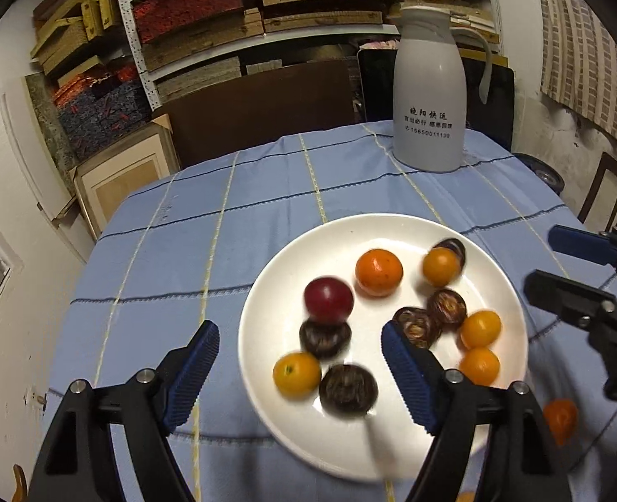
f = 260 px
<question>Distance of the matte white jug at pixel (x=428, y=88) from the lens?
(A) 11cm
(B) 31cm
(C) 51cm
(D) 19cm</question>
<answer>(B)</answer>
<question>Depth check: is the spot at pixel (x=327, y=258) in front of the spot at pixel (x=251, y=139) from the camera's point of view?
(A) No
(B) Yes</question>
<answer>(B)</answer>
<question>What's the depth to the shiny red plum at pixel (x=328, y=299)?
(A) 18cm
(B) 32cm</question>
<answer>(A)</answer>
